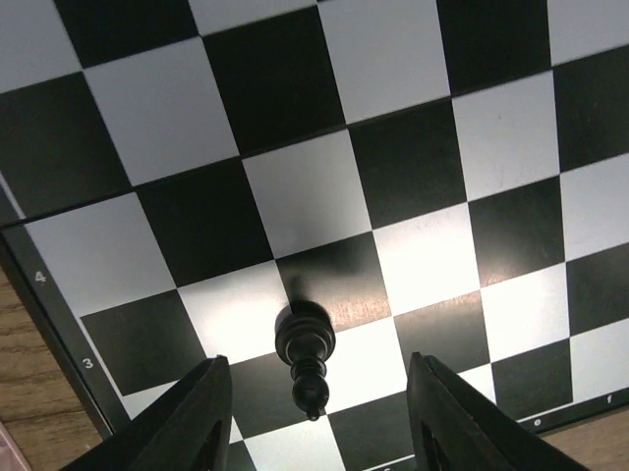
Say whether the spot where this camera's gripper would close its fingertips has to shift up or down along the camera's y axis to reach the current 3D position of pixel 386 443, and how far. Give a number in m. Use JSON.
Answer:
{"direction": "down", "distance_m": 0.044}

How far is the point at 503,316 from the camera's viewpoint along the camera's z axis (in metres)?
0.136

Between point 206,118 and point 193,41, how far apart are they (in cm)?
1.9

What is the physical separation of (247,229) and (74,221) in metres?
0.049

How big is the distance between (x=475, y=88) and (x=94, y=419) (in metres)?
0.164

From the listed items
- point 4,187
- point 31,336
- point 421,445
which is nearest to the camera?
point 421,445

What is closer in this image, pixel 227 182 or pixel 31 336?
pixel 227 182

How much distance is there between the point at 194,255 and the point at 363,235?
0.052 m

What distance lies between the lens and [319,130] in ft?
0.360

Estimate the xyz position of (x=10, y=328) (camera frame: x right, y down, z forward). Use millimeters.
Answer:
(-107, 31, 132)

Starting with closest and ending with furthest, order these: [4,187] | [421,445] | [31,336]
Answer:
[421,445] → [4,187] → [31,336]

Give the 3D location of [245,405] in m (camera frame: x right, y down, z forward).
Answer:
(-0.026, 0.059, 0.135)

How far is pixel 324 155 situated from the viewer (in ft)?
0.368

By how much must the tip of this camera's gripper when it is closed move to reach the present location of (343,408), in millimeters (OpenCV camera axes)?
(9, 27, 45)

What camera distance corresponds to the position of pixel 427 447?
0.265 ft

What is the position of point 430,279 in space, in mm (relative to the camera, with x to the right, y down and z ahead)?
(37, 13, 128)

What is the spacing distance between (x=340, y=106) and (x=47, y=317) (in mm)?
109

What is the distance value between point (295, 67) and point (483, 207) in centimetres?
7.2

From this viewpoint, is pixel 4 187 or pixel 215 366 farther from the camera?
pixel 4 187

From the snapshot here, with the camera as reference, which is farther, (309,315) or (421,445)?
(309,315)

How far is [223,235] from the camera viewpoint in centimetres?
11.6

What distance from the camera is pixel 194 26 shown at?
0.098 m

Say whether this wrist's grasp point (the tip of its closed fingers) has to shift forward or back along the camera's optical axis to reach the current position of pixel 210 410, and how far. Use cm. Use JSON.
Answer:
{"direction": "back", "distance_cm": 1.8}

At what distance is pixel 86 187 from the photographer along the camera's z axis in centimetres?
10.7

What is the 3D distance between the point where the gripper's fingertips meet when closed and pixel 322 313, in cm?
3.4

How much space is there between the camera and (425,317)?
132 millimetres

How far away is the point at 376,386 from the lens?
139mm
